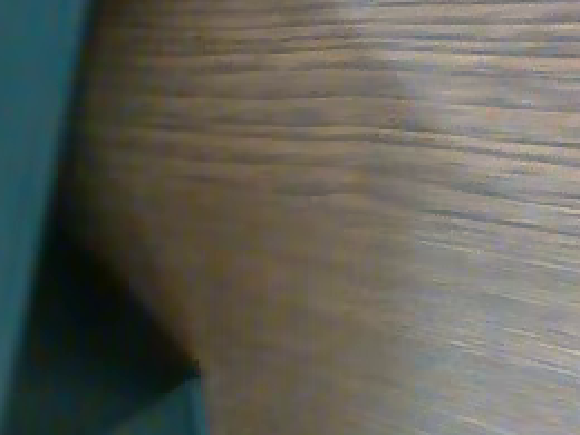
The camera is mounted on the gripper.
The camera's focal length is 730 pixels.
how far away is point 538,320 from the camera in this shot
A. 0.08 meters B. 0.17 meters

B

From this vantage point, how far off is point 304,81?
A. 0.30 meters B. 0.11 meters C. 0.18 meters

C

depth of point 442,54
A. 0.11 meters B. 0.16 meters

B

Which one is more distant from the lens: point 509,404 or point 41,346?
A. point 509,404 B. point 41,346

B

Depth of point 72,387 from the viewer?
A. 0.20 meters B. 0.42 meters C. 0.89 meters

A

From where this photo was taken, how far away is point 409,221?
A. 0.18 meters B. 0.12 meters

A

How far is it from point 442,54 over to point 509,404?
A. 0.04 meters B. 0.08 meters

B

